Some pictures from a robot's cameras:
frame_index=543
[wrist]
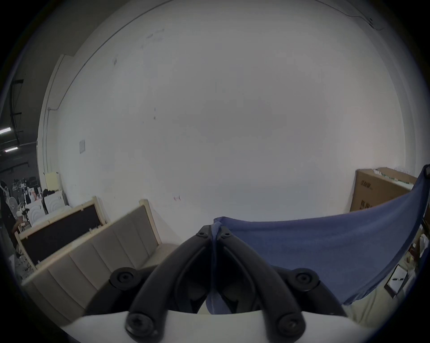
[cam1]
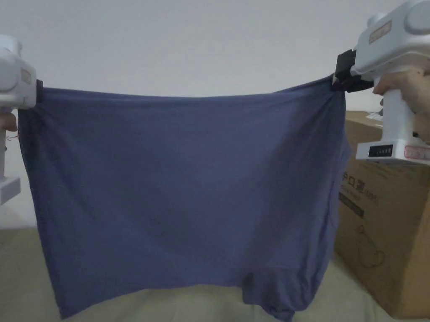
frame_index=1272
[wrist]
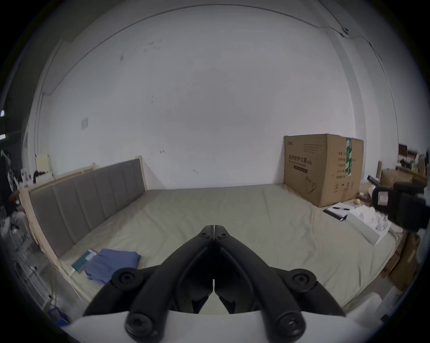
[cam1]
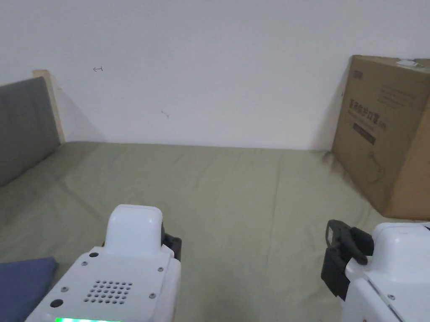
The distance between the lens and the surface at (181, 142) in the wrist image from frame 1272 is 1190 millimeters.
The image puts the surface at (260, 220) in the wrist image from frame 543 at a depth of 703 millimeters.
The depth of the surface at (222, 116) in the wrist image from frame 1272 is 1131 millimeters.
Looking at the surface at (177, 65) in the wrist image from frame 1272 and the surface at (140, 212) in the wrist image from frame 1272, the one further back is the surface at (177, 65) in the wrist image from frame 1272.
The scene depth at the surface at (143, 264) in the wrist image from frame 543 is 622 millimeters.
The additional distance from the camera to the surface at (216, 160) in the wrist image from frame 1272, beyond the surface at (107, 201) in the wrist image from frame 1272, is 539 millimeters.
